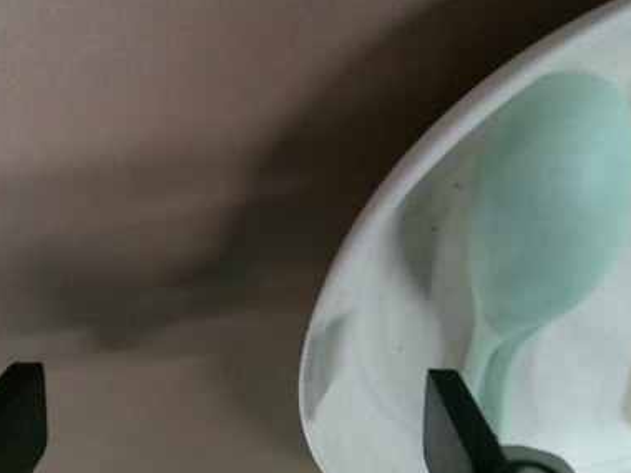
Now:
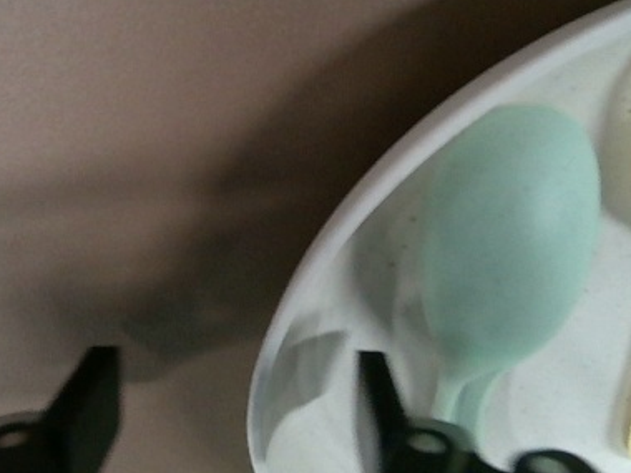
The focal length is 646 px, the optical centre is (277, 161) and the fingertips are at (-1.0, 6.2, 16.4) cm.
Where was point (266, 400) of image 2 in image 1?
[316, 365]
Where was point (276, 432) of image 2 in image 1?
[324, 395]
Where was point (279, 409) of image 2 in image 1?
[327, 373]
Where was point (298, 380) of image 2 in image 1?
[342, 344]
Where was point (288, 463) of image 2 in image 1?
[330, 421]
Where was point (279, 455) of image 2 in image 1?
[325, 414]
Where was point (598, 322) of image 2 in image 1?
[622, 292]
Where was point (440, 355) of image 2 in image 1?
[475, 320]
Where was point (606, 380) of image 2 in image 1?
[626, 351]
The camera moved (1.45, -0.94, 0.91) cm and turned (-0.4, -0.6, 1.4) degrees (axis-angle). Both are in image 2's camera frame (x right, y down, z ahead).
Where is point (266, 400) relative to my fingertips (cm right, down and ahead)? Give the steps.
In image 1: (316, 365)
Lens distortion: small
Corrected for the turn = (316, 365) rotated by (0.4, 0.6, -1.4) degrees = (328, 359)
Disparity in x = 328 − 266 = 62 px
Pixels from centre = 328 − 277 = 51 px
Depth = (focal length × move right − pixels from centre × move ahead) / disparity = (646 × 1.45 − 51 × 0.91) / 62 = (936.7 − 46.41) / 62 = 890.29 / 62 = 14.4 cm
Right of the camera = (x − centre x) × depth / focal length = (266 − 277) × 14.4 / 646 = -0.2 cm
Down from the camera = (y − centre y) × depth / focal length = (400 − 161) × 14.4 / 646 = 5.3 cm
Offset = (right, down, depth) − fingertips = (-0.2, 5.3, 14.4) − (-1.0, 6.2, 16.4) = (0.8, -0.9, -2.0) cm
If I closed now, would that point be between the fingertips? maybe
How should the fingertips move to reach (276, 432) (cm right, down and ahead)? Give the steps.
In image 1: (324, 395)
Lens distortion: small
Corrected for the turn = (324, 395) rotated by (0.4, 0.6, -1.4) degrees = (336, 389)
Disparity in x = 336 − 276 = 60 px
Pixels from centre = 336 − 277 = 59 px
Depth = (focal length × move right − pixels from centre × move ahead) / disparity = (646 × 1.45 − 59 × 0.91) / 60 = (936.7 − 53.69) / 60 = 883.01 / 60 = 14.7 cm
Right of the camera = (x − centre x) × depth / focal length = (276 − 277) × 14.7 / 646 = 0.0 cm
Down from the camera = (y − centre y) × depth / focal length = (432 − 161) × 14.7 / 646 = 6.2 cm
Offset = (right, down, depth) − fingertips = (0.0, 6.2, 14.7) − (-1.0, 6.2, 16.4) = (1.0, 0.0, -1.7) cm
If I closed now, would that point be between the fingertips? yes
